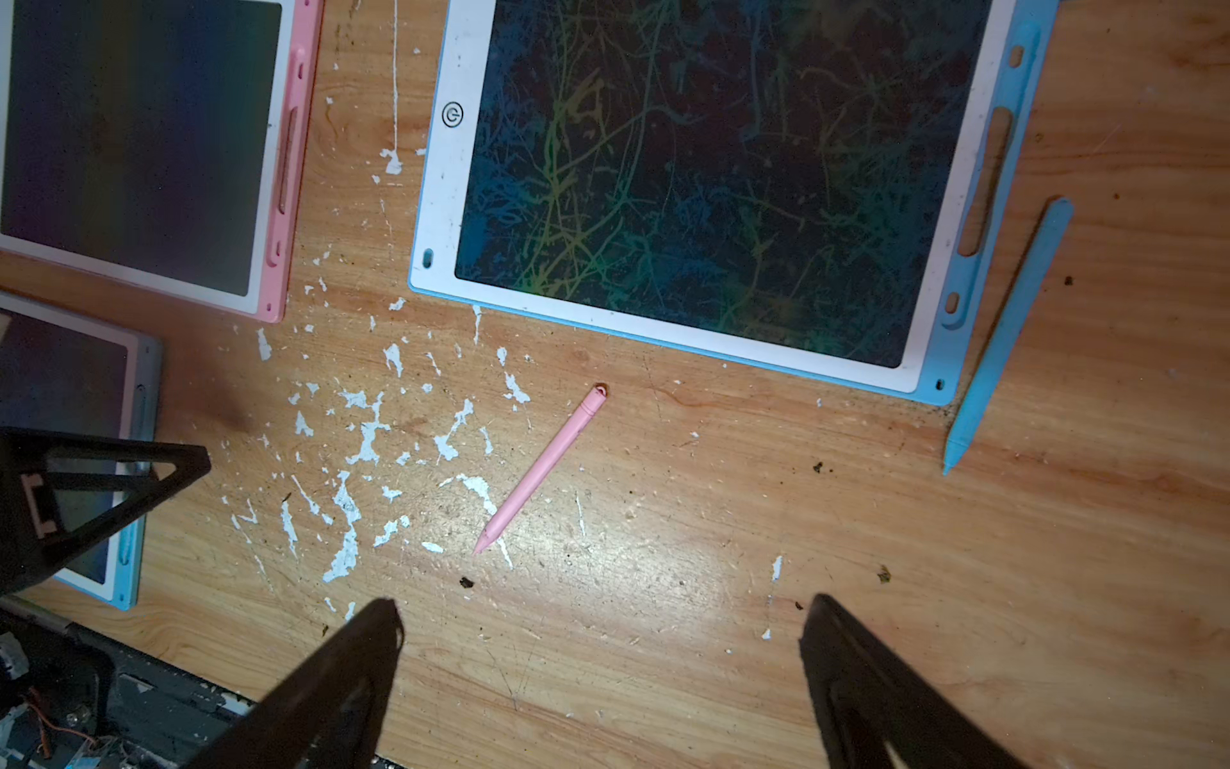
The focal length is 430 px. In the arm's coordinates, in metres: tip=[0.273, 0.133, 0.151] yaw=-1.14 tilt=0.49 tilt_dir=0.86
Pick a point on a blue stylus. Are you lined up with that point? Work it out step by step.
Blue stylus: at (1011, 332)
Where the gripper would land: (661, 473)
Error right in the picture: about 0.155 m
Error up in the picture: about 0.067 m
Picture right, in the arm's axes = (cos(yaw), sin(yaw)) = (cos(-1.14), sin(-1.14)) = (0.418, -0.909)
Picture up, in the arm's axes = (-sin(yaw), cos(yaw)) = (0.909, 0.418)
Move = error right * picture right + error up * picture up = 0.155 * (0.418, -0.909) + 0.067 * (0.909, 0.418) = (0.126, -0.113) m
Goal = tip + move = (0.273, 0.133) + (0.126, -0.113) = (0.399, 0.020) m
Length of the move = sqrt(0.126^2 + (-0.113)^2) = 0.169 m
Lined up (within 0.02 m)? 0.169 >= 0.02, so no
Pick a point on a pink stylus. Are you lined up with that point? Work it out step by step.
Pink stylus: at (541, 470)
Where the gripper would land: (661, 473)
Error right in the picture: about -0.065 m
Error up in the picture: about -0.001 m
Picture right, in the arm's axes = (cos(yaw), sin(yaw)) = (cos(-1.14), sin(-1.14)) = (0.418, -0.909)
Picture up, in the arm's axes = (-sin(yaw), cos(yaw)) = (0.909, 0.418)
Move = error right * picture right + error up * picture up = -0.065 * (0.418, -0.909) + (-0.001) * (0.909, 0.418) = (-0.028, 0.059) m
Goal = tip + move = (0.273, 0.133) + (-0.028, 0.059) = (0.245, 0.192) m
Length of the move = sqrt((-0.028)^2 + 0.059^2) = 0.065 m
Lined up (within 0.02 m)? 0.065 >= 0.02, so no
